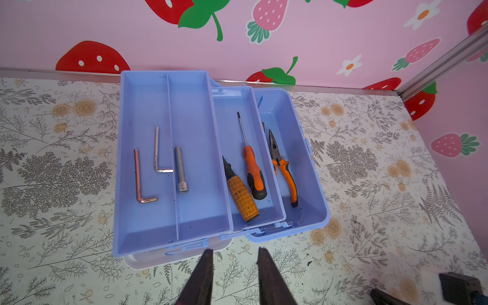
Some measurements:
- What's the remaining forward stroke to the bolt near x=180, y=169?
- approx. 132mm
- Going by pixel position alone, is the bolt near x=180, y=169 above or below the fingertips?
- above
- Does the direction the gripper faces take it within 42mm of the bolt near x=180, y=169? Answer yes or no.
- no
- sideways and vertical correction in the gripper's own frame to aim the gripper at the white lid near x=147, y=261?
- left: 125mm; down: 142mm
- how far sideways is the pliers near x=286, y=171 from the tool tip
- right: 109mm
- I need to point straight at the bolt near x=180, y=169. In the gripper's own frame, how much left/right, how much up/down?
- left: 71mm; down: 22mm
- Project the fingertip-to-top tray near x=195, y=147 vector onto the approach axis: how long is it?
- approx. 165mm
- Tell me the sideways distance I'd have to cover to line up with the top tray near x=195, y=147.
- left: 57mm
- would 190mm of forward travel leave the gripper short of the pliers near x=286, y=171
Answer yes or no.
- yes
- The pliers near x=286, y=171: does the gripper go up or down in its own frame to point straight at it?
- down
